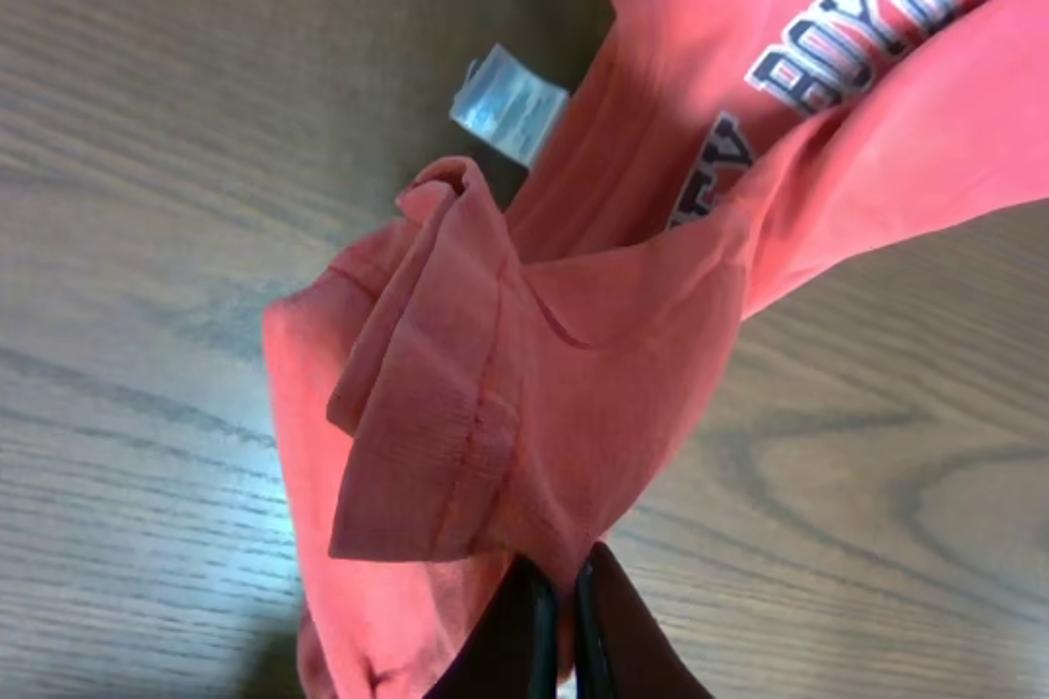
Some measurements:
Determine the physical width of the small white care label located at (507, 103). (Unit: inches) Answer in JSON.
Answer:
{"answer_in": 1.5}
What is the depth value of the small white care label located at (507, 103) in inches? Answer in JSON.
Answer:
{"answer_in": 9.6}
